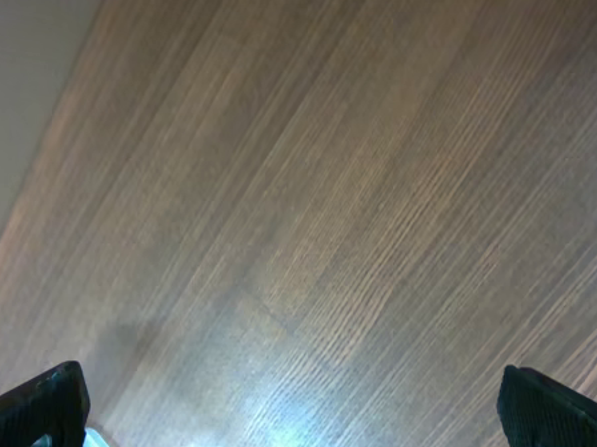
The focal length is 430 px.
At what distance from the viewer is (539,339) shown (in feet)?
0.863

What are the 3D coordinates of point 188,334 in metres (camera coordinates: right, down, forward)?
(-0.093, 0.094, 0.367)

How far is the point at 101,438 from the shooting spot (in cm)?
39.9

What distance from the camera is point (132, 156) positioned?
1.331ft

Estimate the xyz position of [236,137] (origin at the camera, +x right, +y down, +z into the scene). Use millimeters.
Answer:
(-51, -71, 361)

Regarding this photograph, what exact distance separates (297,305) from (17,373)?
0.331 m

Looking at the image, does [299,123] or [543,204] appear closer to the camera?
[543,204]

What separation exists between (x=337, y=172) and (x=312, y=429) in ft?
0.628

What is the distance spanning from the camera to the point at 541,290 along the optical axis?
0.264m

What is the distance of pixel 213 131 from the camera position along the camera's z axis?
37.1 cm

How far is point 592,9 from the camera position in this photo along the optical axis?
0.263m

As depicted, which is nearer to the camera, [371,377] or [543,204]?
[543,204]

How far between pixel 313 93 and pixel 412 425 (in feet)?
0.820

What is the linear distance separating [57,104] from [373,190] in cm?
35.0

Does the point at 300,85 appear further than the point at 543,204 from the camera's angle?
Yes

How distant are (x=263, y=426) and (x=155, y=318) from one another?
0.133 m

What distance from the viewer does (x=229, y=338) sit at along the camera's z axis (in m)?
0.351

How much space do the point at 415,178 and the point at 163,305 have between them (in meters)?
0.239

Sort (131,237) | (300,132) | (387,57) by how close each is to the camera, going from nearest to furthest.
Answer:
(387,57) < (300,132) < (131,237)

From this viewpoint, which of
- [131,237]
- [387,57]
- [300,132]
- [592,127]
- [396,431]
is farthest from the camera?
[131,237]

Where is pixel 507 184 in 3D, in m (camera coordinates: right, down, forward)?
(0.134, -0.025, 0.276)

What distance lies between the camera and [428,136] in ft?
0.977

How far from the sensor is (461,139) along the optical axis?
0.948 ft
